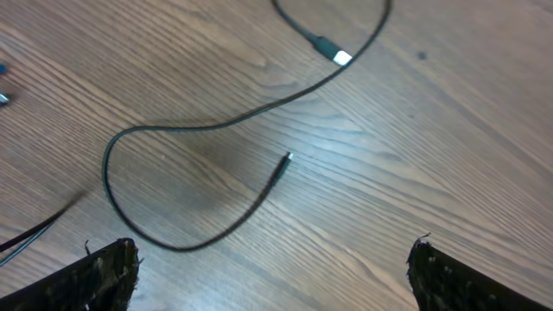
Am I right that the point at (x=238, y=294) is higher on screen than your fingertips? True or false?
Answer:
False
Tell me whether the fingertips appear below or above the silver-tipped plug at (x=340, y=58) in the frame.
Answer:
Below
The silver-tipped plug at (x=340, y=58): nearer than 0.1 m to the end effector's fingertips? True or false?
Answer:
False
